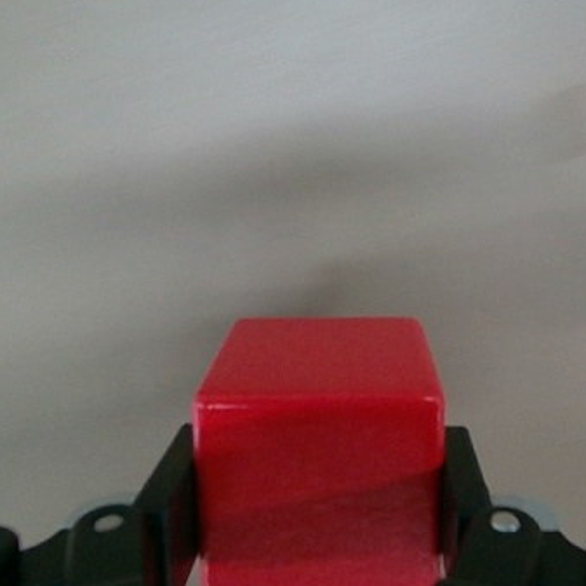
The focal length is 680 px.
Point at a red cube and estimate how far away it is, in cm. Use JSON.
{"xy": [317, 416], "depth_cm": 13.7}
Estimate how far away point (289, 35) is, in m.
0.27
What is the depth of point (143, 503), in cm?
12.1
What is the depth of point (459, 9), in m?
0.28
